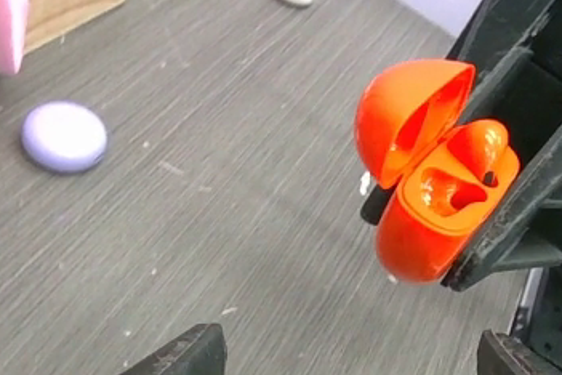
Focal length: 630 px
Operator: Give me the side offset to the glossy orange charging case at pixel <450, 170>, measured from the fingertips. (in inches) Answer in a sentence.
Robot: The arm's lateral step to align the jaws with the glossy orange charging case at pixel <450, 170> is 1.0 in right.
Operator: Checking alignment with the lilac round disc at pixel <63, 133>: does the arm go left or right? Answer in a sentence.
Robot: In the photo, the lilac round disc at pixel <63, 133> is found to the left of the gripper.
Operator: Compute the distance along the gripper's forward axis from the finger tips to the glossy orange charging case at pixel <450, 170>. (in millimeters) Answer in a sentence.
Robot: The approach-axis offset between the TCP and the glossy orange charging case at pixel <450, 170> is 32 mm.
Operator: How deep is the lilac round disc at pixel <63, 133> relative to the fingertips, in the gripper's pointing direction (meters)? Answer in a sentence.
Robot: In the gripper's forward direction, the gap from the tips to the lilac round disc at pixel <63, 133> measures 0.221 m.
